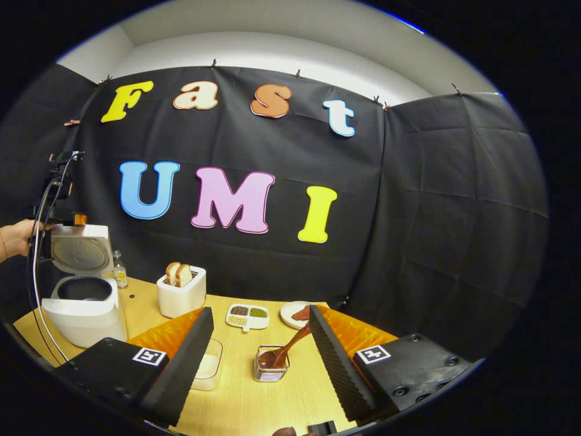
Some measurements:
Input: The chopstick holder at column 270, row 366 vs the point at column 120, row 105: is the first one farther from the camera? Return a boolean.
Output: false
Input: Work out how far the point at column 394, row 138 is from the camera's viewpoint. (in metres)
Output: 0.957 metres
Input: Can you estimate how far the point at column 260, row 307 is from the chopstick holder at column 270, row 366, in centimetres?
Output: 36.6 centimetres
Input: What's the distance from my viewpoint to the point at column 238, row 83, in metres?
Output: 0.784 metres
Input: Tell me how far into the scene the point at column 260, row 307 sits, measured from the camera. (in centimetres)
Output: 69.3 centimetres
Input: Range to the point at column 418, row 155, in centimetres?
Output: 81.1 centimetres
